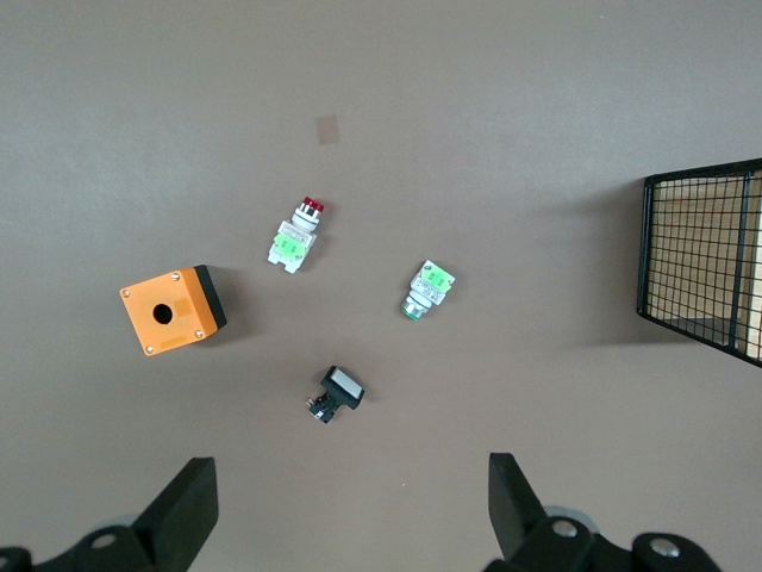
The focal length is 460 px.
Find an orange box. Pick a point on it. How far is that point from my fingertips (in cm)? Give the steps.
Where the fingertips would meet: pixel (355, 465), depth ≈ 16.4 cm
Orange box: pixel (173, 309), depth ≈ 48.2 cm
Forward = object depth − fingertip depth = 48.2 − 16.4 = 31.8 cm
Right of the fingertips ≈ -21.1 cm
Down from the fingertips ≈ -4.3 cm
Straight-line distance = √(forward² + right² + down²) = √(31.8² + (-21.1)² + (-4.3)²) = 38.4 cm
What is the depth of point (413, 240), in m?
0.525
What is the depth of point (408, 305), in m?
0.515
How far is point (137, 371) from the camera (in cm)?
56.3
